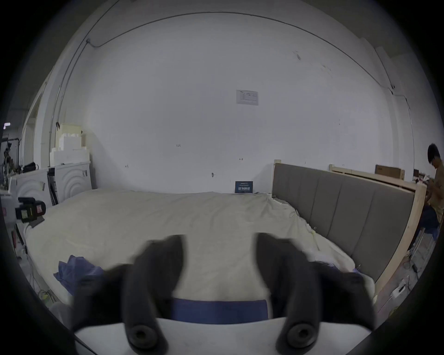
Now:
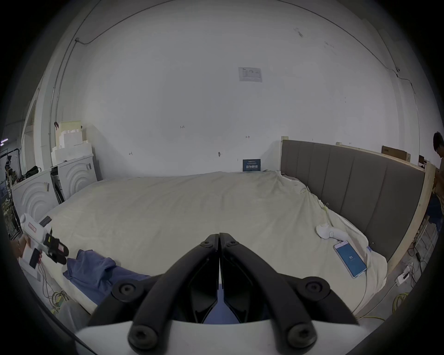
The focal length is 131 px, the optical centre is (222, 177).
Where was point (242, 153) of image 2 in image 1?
[235, 174]
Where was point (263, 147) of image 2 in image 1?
[256, 170]
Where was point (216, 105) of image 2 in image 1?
[212, 127]
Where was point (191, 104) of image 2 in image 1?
[189, 124]
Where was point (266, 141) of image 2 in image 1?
[259, 164]
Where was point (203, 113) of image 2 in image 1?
[199, 133]
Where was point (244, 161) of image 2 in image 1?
[237, 182]
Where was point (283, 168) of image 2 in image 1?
[274, 191]
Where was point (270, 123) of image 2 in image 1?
[264, 147]
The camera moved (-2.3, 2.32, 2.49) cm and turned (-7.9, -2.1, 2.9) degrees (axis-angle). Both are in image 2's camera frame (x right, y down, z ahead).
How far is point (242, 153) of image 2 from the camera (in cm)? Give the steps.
Match in image 1: (235, 174)
Lens distortion: small
Corrected for the turn = (235, 174) rotated by (7.9, 2.1, -2.9) degrees = (239, 155)
Shift in x = 239 - 242 = -3 px, too small to triangulate
Depth ~ 122.4 cm
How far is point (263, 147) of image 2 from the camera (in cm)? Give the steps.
Match in image 1: (256, 170)
Lens distortion: small
Corrected for the turn = (256, 170) rotated by (7.9, 2.1, -2.9) degrees = (261, 150)
Shift in y = 150 - 147 = 3 px, too small to triangulate
Depth ~ 120.7 cm
